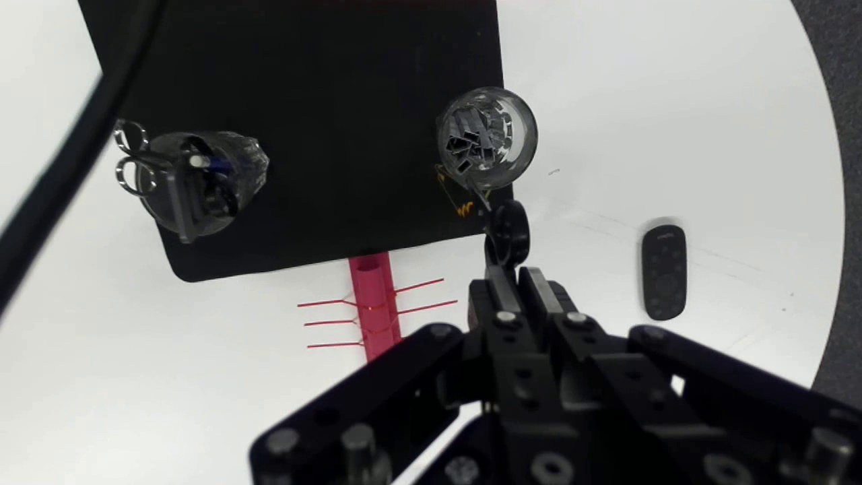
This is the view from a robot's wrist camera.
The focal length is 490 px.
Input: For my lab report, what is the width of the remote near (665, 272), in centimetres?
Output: It's about 5.4 cm across.
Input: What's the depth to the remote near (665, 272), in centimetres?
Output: Maybe 56.6 cm.
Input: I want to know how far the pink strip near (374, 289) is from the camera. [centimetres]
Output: 51.9 cm.
